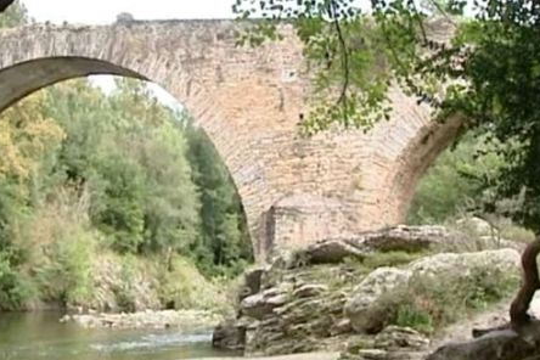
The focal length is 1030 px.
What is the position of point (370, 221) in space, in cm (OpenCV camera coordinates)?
(150, 63, 1539)

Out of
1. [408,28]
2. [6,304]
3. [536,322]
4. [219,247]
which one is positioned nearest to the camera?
[536,322]

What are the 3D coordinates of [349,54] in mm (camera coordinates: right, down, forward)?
(608, -960, 7865)

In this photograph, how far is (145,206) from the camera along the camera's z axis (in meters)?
34.1

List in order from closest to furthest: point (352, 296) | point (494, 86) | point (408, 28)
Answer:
point (494, 86) < point (408, 28) < point (352, 296)

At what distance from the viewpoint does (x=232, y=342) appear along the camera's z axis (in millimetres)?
13747

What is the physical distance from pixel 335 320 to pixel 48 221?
18.9 metres

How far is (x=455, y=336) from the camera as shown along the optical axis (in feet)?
29.4

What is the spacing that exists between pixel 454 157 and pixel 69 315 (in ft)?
31.0

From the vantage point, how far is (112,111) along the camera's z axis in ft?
121

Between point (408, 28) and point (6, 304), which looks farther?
point (6, 304)

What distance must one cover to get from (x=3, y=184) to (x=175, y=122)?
59.8 feet

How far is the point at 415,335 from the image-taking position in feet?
28.9

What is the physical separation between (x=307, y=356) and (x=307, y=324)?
1814 mm

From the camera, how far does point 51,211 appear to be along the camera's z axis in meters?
29.1

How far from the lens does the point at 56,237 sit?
93.0ft

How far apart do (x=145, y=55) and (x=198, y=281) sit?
677 inches

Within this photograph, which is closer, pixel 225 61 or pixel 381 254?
pixel 381 254

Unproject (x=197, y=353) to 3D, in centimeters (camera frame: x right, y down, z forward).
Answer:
(-92, 220, 1309)

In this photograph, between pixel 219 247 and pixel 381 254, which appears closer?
pixel 381 254

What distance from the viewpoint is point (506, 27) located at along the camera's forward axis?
4.93 m

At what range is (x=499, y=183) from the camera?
18.4 ft

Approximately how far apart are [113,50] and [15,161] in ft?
29.8
